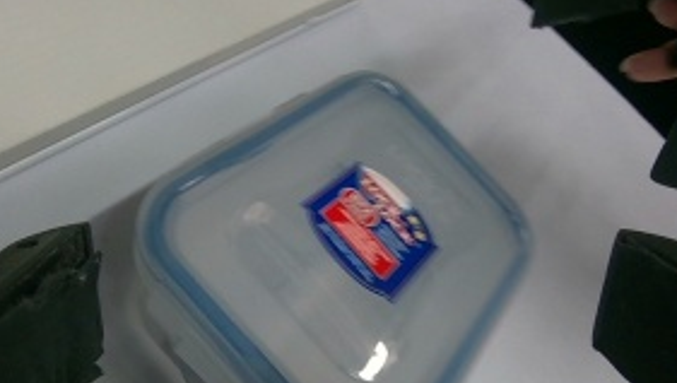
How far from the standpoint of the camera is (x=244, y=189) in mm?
140

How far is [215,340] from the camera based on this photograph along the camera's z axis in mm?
117

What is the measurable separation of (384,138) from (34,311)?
13.1cm

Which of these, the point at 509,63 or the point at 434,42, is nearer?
the point at 434,42

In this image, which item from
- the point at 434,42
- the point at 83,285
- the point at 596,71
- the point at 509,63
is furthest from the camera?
the point at 596,71

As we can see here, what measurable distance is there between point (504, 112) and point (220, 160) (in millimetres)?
238

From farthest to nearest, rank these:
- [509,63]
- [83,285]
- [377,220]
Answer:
1. [509,63]
2. [377,220]
3. [83,285]

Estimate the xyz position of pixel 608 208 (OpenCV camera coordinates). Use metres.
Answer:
(0.165, 0.011, 0.333)

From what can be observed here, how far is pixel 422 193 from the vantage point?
0.174m

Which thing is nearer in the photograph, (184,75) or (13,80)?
(13,80)

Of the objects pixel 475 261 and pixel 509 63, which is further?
pixel 509 63

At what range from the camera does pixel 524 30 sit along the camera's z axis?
414 millimetres

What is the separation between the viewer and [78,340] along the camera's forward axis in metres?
0.077

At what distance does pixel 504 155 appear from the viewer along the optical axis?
0.308m

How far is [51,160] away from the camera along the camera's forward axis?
0.170 m

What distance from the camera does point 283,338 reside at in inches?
4.84

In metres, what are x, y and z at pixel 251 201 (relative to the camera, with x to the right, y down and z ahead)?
(-0.024, 0.003, 0.139)

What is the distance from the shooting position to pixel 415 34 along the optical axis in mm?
332

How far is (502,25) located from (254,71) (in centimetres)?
23.1

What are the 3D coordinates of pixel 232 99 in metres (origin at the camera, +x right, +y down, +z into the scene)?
(-0.046, -0.039, 0.226)

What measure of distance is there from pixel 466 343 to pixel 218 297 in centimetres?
7.3

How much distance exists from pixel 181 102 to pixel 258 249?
10.4 centimetres

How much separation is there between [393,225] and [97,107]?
0.355 ft
